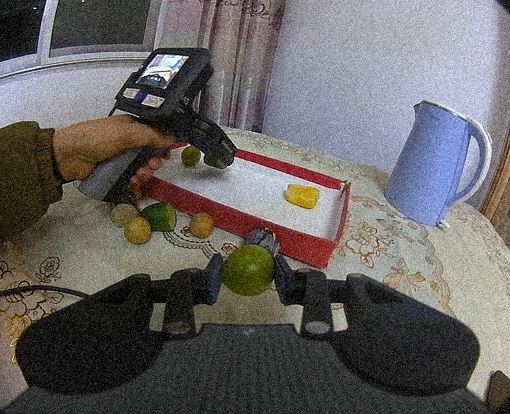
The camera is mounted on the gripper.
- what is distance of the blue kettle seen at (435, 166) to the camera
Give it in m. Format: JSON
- {"result_m": 0.334}
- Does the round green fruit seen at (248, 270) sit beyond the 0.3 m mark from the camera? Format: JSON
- {"result": false}
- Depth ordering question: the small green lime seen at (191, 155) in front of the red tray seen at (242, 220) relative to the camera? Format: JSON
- {"result": false}
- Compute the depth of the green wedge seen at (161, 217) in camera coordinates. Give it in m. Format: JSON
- {"result_m": 0.238}
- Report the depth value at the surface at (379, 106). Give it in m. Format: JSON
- {"result_m": 0.910}
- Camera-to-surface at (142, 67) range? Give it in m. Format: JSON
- {"result_m": 0.219}
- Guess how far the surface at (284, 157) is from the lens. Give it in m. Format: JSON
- {"result_m": 0.534}
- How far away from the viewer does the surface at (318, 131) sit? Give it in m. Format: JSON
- {"result_m": 1.182}
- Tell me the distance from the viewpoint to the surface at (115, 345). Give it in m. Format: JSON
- {"result_m": 0.044}
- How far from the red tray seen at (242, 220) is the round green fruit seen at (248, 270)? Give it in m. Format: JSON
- {"result_m": 0.121}
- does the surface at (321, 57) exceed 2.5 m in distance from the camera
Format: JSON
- {"result": false}
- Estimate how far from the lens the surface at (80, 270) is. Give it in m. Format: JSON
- {"result_m": 0.176}
